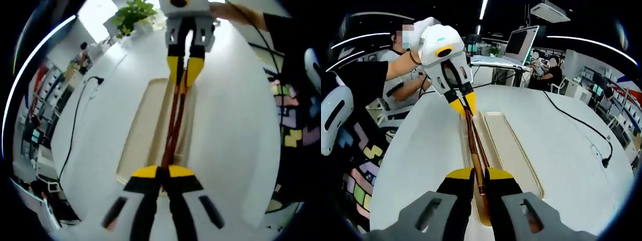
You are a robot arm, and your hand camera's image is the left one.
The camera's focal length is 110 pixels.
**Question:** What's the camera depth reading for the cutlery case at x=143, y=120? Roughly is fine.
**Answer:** Around 208 mm.

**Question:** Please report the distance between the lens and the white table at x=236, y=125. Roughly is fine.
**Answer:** Around 140 mm.

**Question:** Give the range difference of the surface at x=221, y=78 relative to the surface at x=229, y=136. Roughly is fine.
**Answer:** Around 53 mm.

